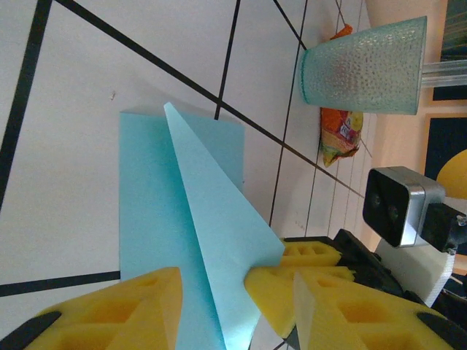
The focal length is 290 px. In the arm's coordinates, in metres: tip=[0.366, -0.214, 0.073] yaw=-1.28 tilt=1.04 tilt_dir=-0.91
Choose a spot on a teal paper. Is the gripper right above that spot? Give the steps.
Teal paper: pixel (237, 242)
Going straight down, the gripper lands at: (116, 243)
Error right in the image ≈ 0.062 m
Error up in the image ≈ -0.014 m
Image right, in the arm's axes = (cos(yaw), sin(yaw)) = (cos(-1.28), sin(-1.28)) = (0.287, -0.958)
Image up, in the arm's axes = (-sin(yaw), cos(yaw)) = (0.958, 0.287)
Move = error right × image right + error up × image up = 0.062 × (0.287, -0.958) + (-0.014) × (0.958, 0.287) = (0.004, -0.063) m
Goal = tip + move = (0.366, -0.214) + (0.004, -0.063) = (0.370, -0.277) m
Length of the move = √(0.004² + (-0.063)²) = 0.063 m
Lined up (within 0.02 m)? 0.063 ≥ 0.02, so no
